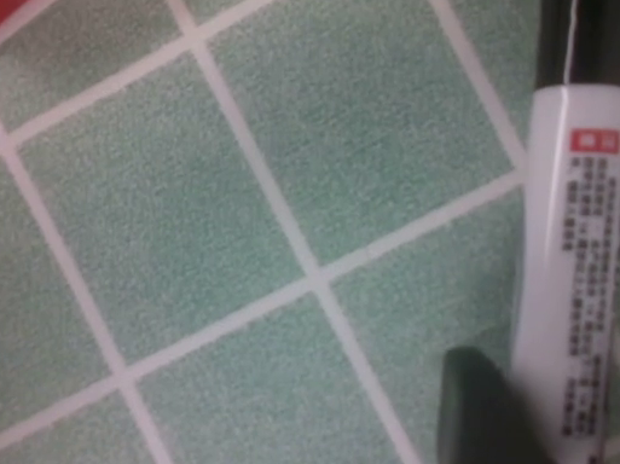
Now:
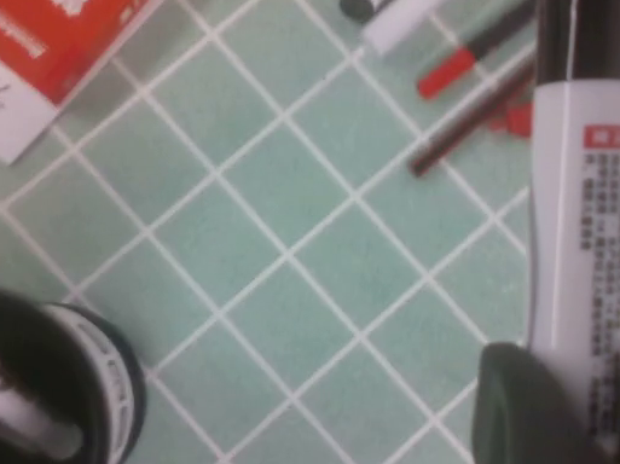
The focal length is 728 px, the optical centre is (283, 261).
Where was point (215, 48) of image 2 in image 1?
out of view
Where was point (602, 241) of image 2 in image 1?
moved
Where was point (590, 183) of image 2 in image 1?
moved
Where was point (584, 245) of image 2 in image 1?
moved
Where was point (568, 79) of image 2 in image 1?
moved
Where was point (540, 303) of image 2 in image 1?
moved
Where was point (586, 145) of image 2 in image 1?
moved
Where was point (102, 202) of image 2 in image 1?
[40, 283]
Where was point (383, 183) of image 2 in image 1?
out of view
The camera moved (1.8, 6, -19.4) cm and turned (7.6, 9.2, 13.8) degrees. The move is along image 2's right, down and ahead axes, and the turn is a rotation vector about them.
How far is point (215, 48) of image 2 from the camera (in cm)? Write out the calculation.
In image 1: out of view, so can't triangulate
Depth by eye ~ 32.6 cm
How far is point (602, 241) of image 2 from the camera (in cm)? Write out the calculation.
In image 1: it moved, so can't triangulate
Depth by eye ~ 10.4 cm
